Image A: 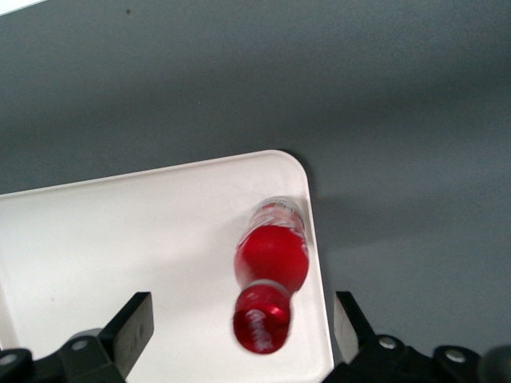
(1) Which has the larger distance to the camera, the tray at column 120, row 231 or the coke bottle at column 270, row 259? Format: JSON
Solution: {"estimate": "tray"}
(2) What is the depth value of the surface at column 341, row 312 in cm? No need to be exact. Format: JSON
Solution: {"estimate_cm": 12}
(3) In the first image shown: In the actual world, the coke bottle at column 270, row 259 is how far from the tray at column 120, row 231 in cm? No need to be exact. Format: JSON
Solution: {"estimate_cm": 21}
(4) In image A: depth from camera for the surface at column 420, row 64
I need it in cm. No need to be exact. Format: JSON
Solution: {"estimate_cm": 28}
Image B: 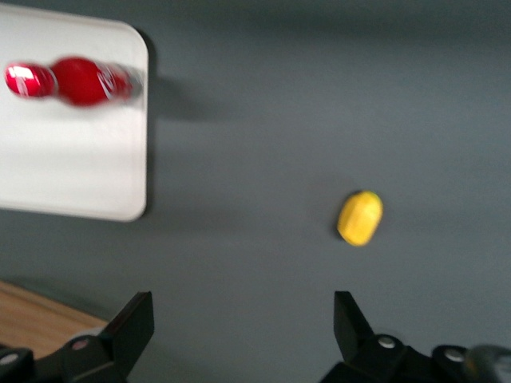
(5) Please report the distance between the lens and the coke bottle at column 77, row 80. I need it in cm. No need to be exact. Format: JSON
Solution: {"estimate_cm": 28}
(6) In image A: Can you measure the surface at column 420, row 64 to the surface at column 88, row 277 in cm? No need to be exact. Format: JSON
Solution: {"estimate_cm": 41}
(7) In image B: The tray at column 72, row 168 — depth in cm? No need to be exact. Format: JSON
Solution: {"estimate_cm": 44}
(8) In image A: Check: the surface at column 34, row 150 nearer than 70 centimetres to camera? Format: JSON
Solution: {"estimate": true}
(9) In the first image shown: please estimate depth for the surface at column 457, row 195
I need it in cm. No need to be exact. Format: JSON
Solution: {"estimate_cm": 30}
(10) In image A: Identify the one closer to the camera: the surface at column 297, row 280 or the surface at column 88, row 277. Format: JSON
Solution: {"estimate": "surface at column 297, row 280"}
